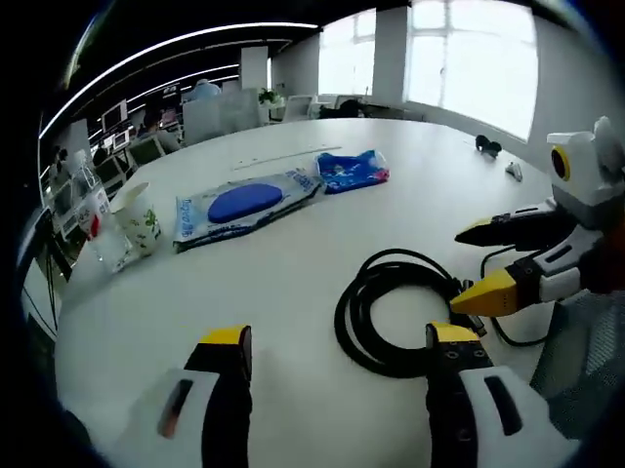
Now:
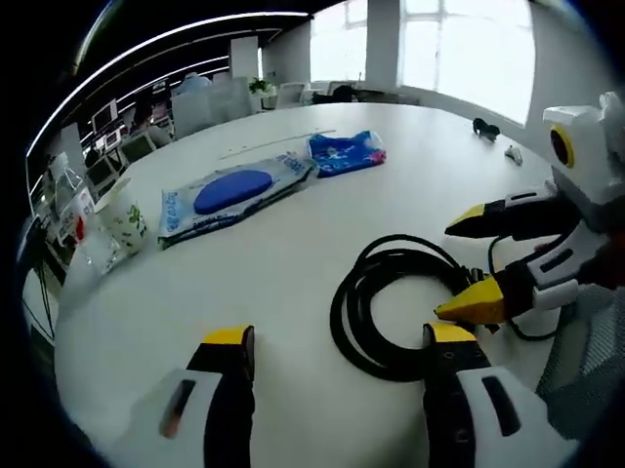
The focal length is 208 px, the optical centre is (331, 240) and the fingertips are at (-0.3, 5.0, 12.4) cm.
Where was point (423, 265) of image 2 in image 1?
[418, 276]
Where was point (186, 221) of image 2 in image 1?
[200, 228]
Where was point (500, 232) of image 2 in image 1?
[504, 241]
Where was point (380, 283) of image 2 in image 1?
[379, 291]
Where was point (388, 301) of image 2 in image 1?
[386, 308]
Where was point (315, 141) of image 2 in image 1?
[323, 159]
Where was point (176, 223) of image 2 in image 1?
[190, 229]
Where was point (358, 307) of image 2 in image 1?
[359, 312]
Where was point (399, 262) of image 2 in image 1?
[397, 274]
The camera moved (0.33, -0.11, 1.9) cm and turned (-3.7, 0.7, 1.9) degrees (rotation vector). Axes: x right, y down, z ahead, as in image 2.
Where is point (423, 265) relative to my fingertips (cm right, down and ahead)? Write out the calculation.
Match in image 1: (418, 276)
Lens distortion: small
With the camera's turn undone = (418, 276) rotated by (3.7, -0.7, -1.9) degrees = (415, 259)
Disparity in x = 415 - 423 = -8 px, too small to triangulate
Depth by eye ≈ 15.9 cm
Right of the camera ≈ 7.6 cm
Down from the camera ≈ 2.0 cm
Offset = (right, down, depth) - fingertips = (7.6, 2.0, 15.9) - (-0.3, 5.0, 12.4) = (7.9, -3.0, 3.5) cm
Between the fingers? no
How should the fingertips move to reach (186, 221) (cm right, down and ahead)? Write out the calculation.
Match in image 1: (200, 228)
Lens distortion: too large to triangulate
Depth by eye ≈ 20.1 cm
Right of the camera ≈ -17.3 cm
Down from the camera ≈ -2.3 cm
Offset = (right, down, depth) - fingertips = (-17.3, -2.3, 20.1) - (-0.3, 5.0, 12.4) = (-17.0, -7.3, 7.7) cm
Between the fingers? no
